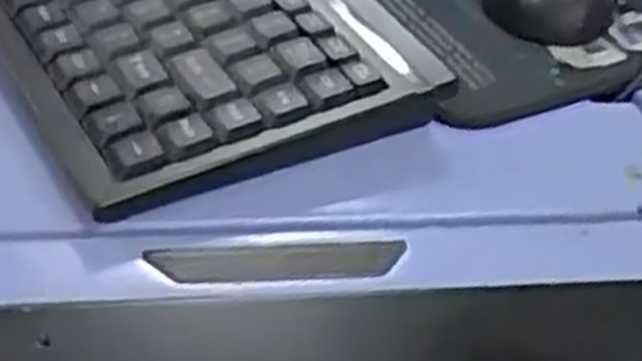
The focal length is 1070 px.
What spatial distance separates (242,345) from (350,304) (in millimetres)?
37

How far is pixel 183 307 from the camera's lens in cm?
33.3

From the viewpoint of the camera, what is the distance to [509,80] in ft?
1.475

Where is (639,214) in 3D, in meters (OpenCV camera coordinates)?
(0.113, 0.012, 0.403)

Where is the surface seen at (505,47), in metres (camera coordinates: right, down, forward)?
(0.078, -0.057, 0.468)

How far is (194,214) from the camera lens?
14.28 inches

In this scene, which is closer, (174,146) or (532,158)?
(174,146)

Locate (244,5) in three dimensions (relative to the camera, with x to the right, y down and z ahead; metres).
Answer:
(-0.030, -0.069, 0.419)

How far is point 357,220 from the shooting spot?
1.244 ft

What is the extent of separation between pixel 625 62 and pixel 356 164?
139mm

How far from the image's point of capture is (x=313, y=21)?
0.414m

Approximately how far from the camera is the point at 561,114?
0.440 metres

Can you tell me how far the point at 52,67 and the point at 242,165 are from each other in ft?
0.267

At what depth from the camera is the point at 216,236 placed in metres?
0.362

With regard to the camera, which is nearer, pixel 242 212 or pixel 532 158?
pixel 242 212

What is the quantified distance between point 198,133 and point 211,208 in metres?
0.026

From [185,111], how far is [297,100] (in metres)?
0.040

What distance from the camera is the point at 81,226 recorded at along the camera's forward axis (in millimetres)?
348

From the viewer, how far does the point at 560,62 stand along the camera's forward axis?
0.462 metres

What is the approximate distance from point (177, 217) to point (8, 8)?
0.414 feet

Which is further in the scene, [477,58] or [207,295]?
[477,58]
